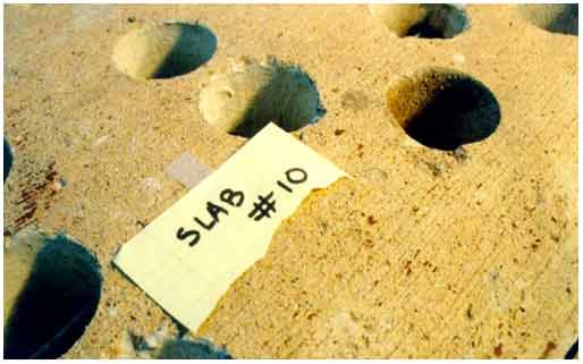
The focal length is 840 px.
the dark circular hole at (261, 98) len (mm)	105
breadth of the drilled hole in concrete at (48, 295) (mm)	99
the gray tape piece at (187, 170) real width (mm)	25
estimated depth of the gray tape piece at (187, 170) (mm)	655
